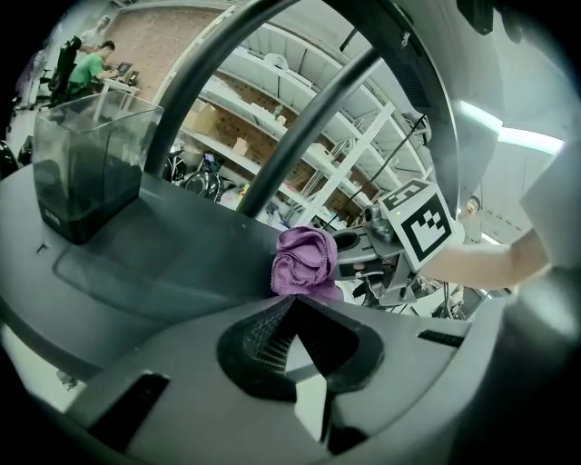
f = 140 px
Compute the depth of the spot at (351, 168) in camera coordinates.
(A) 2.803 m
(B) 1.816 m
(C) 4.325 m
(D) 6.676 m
(B) 1.816 m

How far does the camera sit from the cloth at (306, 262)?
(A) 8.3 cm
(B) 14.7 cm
(B) 14.7 cm

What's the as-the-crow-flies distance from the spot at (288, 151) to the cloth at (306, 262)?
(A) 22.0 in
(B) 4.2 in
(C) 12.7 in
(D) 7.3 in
(D) 7.3 in

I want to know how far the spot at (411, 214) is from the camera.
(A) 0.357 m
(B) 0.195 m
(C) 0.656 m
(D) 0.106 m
(D) 0.106 m

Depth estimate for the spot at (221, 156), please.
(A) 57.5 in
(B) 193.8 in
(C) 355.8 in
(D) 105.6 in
(A) 57.5 in

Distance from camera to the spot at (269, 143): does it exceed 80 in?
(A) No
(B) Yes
(A) No

